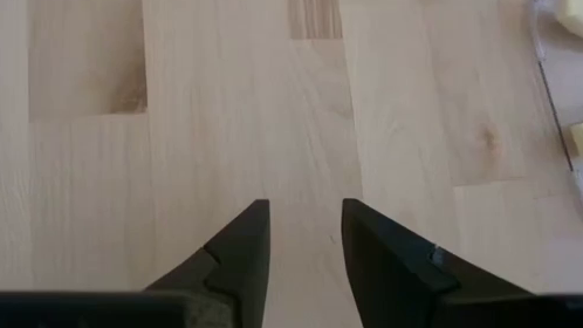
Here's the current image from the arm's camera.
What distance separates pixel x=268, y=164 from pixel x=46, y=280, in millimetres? ~101 mm
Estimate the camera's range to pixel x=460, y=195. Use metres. ~0.197 m
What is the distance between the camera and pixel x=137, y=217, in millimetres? ~155 mm
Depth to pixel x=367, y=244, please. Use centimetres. ~8.6 cm
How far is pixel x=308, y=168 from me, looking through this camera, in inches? ~7.0 in
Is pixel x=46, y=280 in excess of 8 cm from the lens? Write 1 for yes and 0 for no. 1
